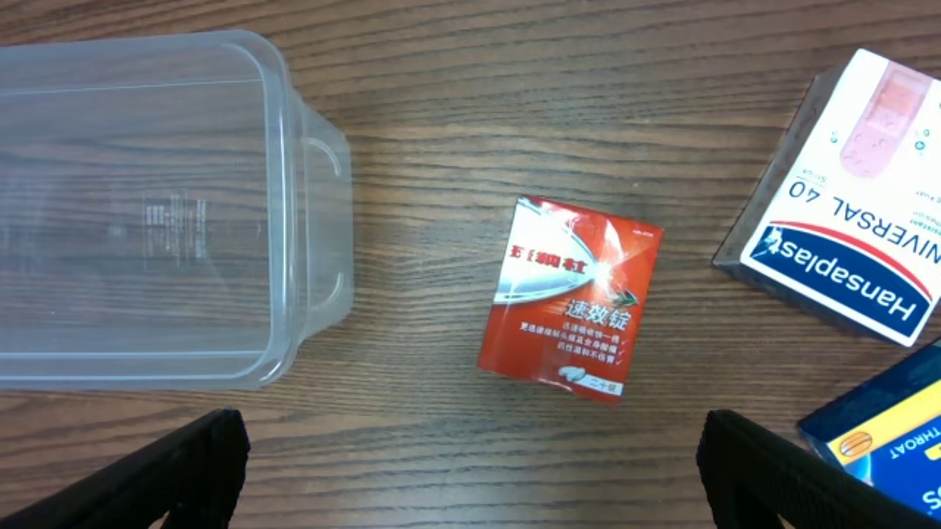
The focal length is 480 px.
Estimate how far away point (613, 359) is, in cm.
22.3
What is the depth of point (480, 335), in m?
0.27
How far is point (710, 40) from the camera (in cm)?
24.7
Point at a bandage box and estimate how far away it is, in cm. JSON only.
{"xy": [831, 243], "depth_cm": 20.6}
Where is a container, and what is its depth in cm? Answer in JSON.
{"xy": [178, 203], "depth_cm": 28.6}
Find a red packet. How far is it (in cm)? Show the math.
Position in the image: (569, 300)
Endpoints: (549, 383), (591, 210)
Size in the image = √((591 − 549)² + (383 − 210)²) = 178 px
True size ≈ 8.4 cm
Depth = focal length × true size ÷ size in the image = 480 × 8.4 ÷ 178 = 22.7 cm
